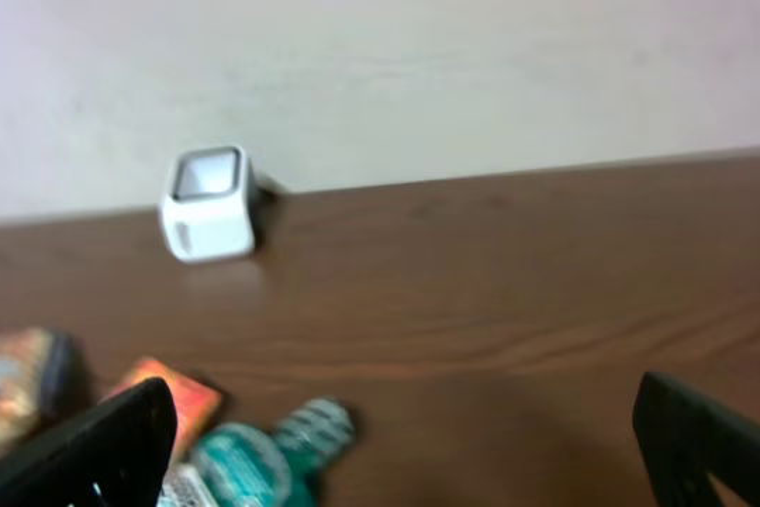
With depth held fixed, what translation aligns the gripper with the blue Listerine bottle? (Unit: millimetres)

Correction is 72 mm to the left and 122 mm down.

The blue Listerine bottle — how far ahead of the fingertips along the approach axis? (Unit: millimetres)

About 90 mm.

